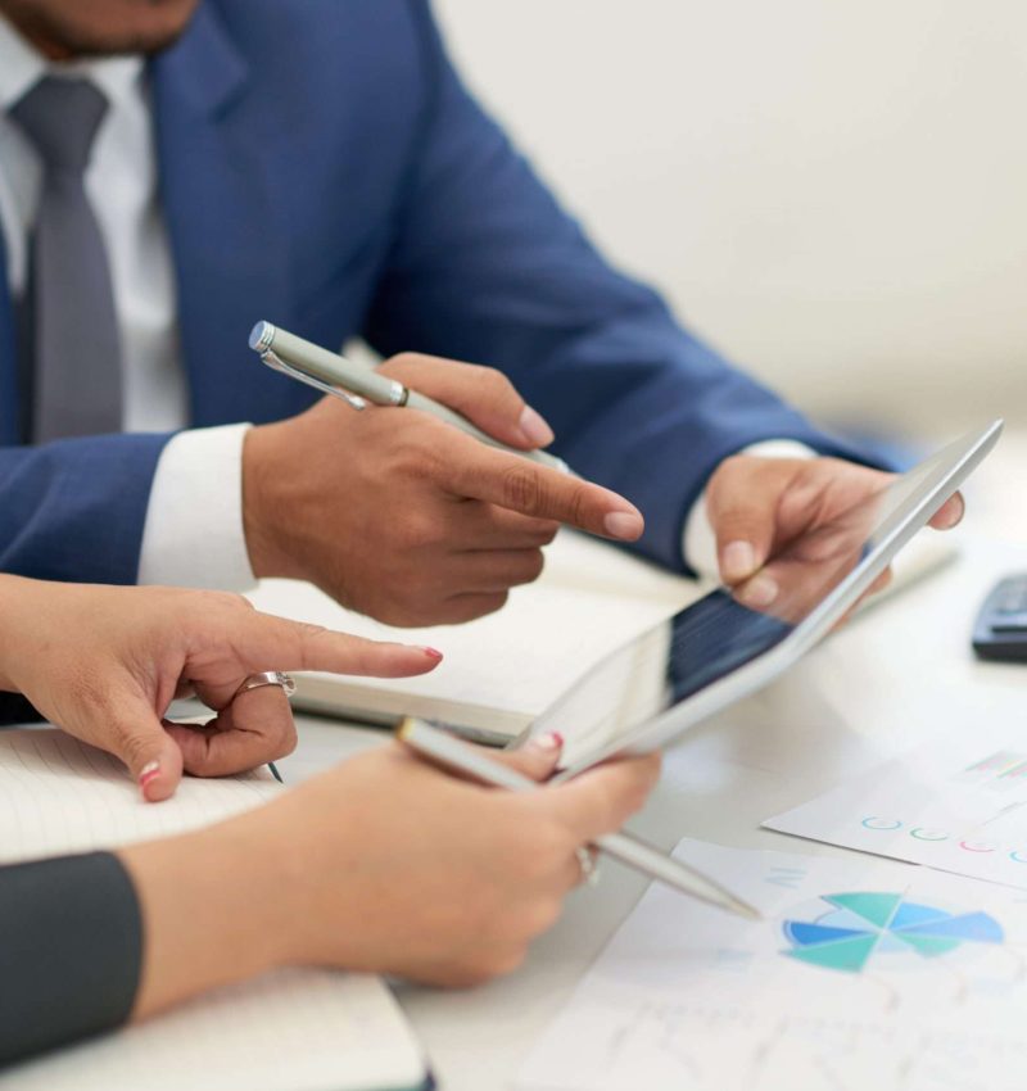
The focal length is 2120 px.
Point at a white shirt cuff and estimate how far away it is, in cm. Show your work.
Location: (198, 514)
Edges: (190, 585), (207, 429)
Span in pixels = sqrt((207 - 190)^2 + (585 - 429)^2) = 157 px
True span: about 6.7 cm
Distance = focal length * true span / span in pixels = 2120 * 6.7 / 157 = 90.5 cm
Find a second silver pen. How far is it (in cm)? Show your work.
Location: (604, 842)
Edges: (401, 724), (758, 919)
Span in pixels = sqrt((758 - 401)^2 + (919 - 724)^2) = 407 px
True span: about 12.4 cm
Distance = focal length * true span / span in pixels = 2120 * 12.4 / 407 = 64.6 cm
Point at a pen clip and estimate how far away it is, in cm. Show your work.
Location: (311, 380)
Edges: (261, 354), (366, 407)
Span in pixels = sqrt((366 - 261)^2 + (407 - 354)^2) = 118 px
True span: about 4.5 cm
Distance = focal length * true span / span in pixels = 2120 * 4.5 / 118 = 80.8 cm
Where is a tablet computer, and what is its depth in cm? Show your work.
Location: (742, 633)
Edges: (557, 775), (1000, 429)
Span in pixels = sqrt((1000 - 557)^2 + (775 - 429)^2) = 562 px
True span: about 18.9 cm
Distance = focal length * true span / span in pixels = 2120 * 18.9 / 562 = 71.3 cm
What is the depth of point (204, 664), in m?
0.747
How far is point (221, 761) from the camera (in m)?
0.739
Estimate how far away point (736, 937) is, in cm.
66.9
